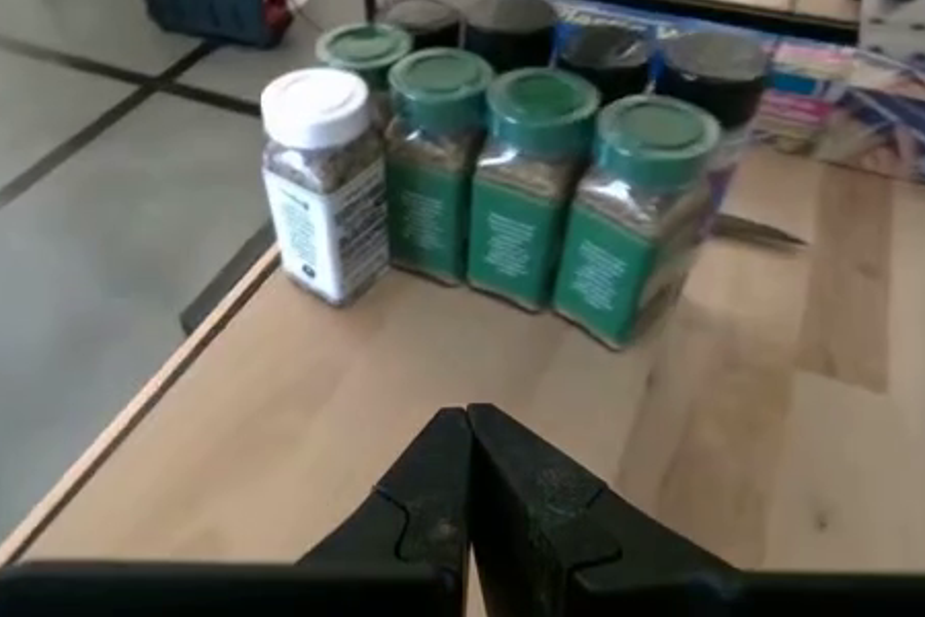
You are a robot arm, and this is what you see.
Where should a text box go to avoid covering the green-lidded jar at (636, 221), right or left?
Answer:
Left
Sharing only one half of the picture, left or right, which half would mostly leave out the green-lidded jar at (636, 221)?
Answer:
Left
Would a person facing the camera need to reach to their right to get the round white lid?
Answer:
Yes
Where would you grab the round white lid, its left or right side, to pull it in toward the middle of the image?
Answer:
Right
